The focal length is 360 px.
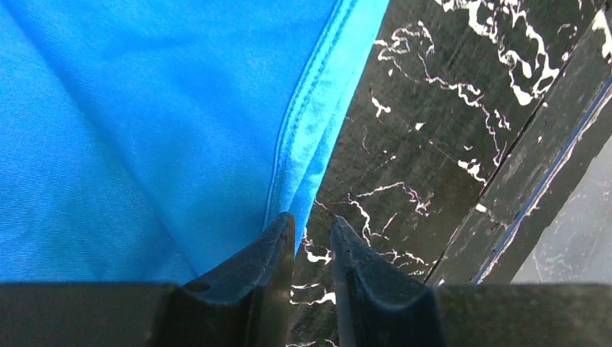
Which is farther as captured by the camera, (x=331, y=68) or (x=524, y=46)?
(x=524, y=46)

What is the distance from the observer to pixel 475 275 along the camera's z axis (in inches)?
12.66

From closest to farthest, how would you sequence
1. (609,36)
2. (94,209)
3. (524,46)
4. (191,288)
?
(191,288), (94,209), (524,46), (609,36)

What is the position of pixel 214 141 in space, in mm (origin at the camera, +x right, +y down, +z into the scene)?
(-41, -14, 161)

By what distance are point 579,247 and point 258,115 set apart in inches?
16.91

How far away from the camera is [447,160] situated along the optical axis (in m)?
0.25

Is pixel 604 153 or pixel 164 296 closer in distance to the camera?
pixel 164 296

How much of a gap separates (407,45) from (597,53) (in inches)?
7.81

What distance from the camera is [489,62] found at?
23.0cm

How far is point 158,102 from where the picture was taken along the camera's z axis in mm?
146

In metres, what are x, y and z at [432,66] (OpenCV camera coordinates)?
(0.076, -0.064, 0.212)

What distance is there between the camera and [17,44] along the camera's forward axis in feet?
0.41

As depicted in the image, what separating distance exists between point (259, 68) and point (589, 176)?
0.36m

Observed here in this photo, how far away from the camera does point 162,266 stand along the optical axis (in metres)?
0.18

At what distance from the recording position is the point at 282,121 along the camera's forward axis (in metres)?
0.17

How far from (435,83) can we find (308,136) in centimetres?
9.4

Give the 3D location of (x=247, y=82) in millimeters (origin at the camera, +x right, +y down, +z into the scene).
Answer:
(-26, -40, 159)

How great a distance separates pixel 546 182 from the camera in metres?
0.32

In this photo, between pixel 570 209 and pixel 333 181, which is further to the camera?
pixel 570 209

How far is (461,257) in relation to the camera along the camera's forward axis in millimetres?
302

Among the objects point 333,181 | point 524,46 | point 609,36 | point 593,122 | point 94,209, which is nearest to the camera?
point 94,209

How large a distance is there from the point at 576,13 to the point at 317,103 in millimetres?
219

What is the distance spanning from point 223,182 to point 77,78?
7.0 cm
